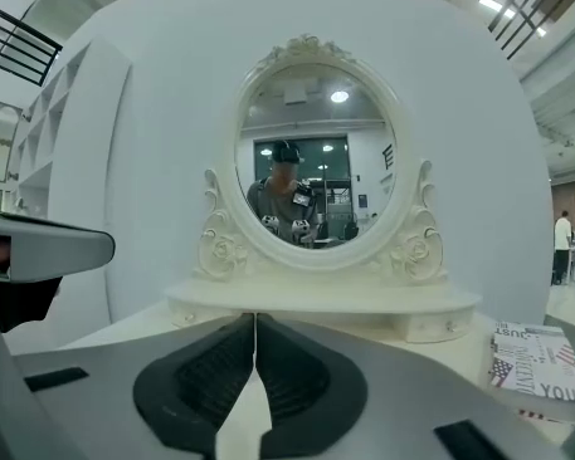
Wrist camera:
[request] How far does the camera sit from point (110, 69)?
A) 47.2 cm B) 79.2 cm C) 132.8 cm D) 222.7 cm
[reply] A
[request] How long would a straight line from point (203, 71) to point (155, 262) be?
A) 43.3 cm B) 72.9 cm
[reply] B
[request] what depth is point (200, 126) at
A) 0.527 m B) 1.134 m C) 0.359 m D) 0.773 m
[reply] A
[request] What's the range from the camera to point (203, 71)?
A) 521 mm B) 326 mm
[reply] A
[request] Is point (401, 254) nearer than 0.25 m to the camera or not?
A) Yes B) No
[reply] B
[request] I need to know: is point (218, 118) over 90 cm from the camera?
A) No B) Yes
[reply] A
